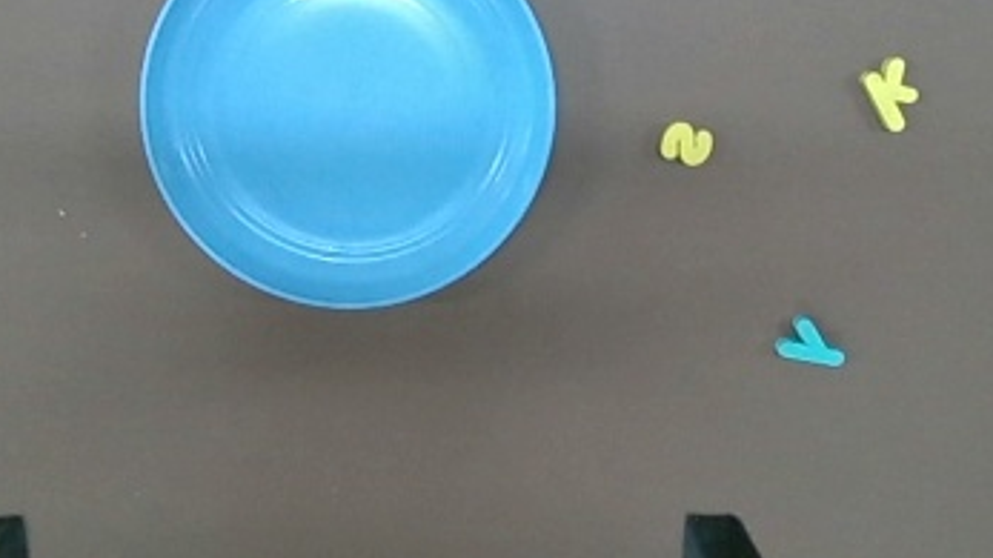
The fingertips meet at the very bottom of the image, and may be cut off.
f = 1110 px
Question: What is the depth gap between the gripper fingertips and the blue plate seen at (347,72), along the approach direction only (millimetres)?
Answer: about 388 millimetres

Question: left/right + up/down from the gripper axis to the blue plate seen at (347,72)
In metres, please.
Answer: 0.031 metres left, 0.052 metres up

